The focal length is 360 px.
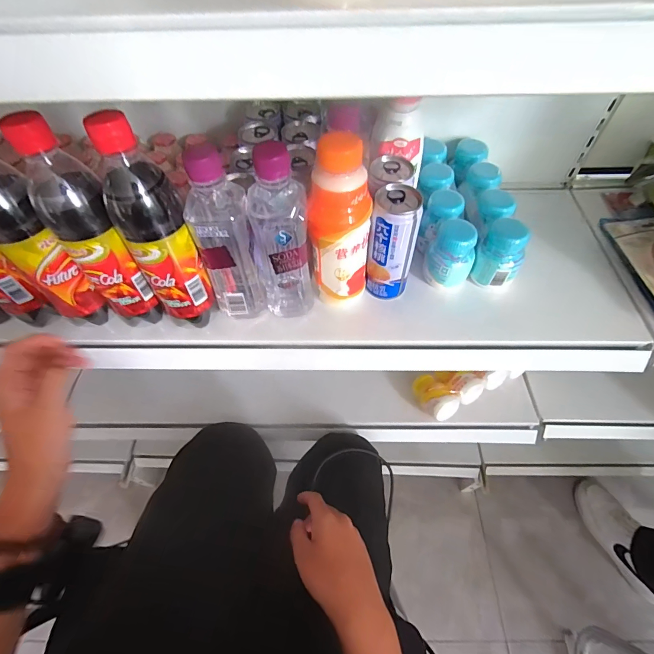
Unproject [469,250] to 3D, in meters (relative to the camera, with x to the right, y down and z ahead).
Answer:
(0.165, -0.089, 0.422)

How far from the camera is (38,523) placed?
0.306 meters

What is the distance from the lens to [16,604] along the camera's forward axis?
0.970 ft

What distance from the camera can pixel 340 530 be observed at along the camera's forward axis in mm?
388

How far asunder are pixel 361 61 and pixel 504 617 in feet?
3.756

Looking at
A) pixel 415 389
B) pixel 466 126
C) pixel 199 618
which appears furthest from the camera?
pixel 415 389

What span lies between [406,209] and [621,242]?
31.2 centimetres

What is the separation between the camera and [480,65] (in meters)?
0.181

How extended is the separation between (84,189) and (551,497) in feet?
3.874

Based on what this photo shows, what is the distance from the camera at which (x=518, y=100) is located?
1.681ft

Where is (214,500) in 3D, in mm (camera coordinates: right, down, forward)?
(-172, 264, 554)

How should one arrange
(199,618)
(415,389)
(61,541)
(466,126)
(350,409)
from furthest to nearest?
(350,409) > (415,389) > (466,126) > (199,618) > (61,541)

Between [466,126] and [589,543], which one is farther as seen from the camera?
[589,543]

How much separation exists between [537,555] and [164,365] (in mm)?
1022

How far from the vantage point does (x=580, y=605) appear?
894mm

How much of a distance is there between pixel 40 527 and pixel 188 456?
277 millimetres

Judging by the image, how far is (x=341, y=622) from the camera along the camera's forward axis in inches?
12.59

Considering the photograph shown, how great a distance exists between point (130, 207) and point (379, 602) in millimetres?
422

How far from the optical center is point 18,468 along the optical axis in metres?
0.292

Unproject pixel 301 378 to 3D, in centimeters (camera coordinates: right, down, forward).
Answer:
(-6.0, 12.0, 84.3)

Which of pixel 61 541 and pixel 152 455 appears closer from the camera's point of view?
pixel 61 541

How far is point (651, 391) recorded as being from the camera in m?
0.654

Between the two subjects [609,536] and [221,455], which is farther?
[609,536]
